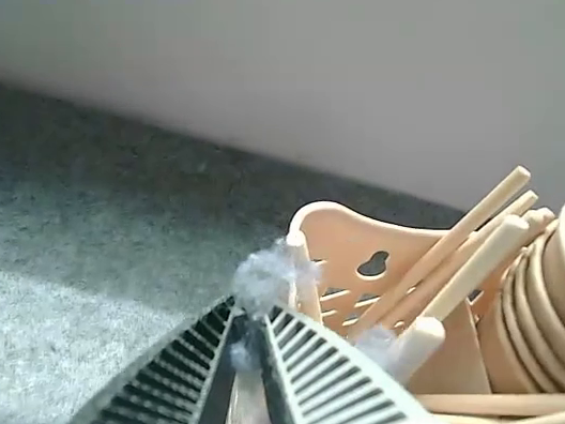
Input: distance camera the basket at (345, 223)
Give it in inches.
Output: Approximately 6.9 in.
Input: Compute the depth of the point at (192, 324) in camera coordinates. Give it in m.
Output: That's 0.114 m.
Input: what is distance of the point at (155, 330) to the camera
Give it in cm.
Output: Close to 29.5 cm.
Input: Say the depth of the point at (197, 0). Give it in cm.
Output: Close to 34.8 cm.
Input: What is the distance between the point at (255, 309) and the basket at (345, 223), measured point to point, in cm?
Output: Roughly 6.5 cm.
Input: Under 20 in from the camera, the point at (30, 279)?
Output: Yes.
